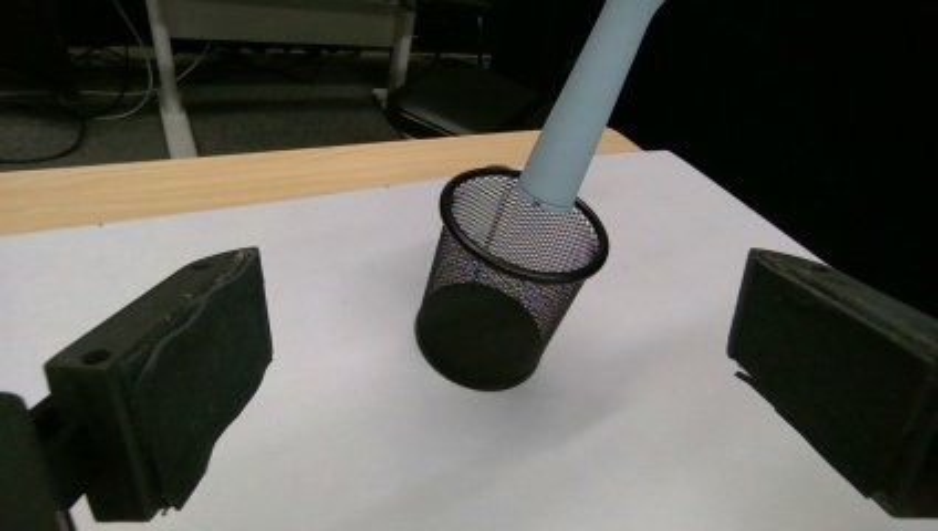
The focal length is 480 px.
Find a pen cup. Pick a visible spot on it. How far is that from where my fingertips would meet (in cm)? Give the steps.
Where the fingertips would meet: pixel (511, 274), depth ≈ 11.2 cm
Pen cup: pixel (476, 330), depth ≈ 25.2 cm
Ahead = object depth - fingertip depth = 25.2 - 11.2 = 14.0 cm
Right of the fingertips ≈ -0.6 cm
Down from the fingertips ≈ 3.2 cm
Distance = √(ahead² + right² + down²) = √(14.0² + (-0.6)² + 3.2²) = 14.4 cm
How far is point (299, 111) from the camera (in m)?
1.696
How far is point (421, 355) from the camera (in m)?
0.291
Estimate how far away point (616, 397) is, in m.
0.303
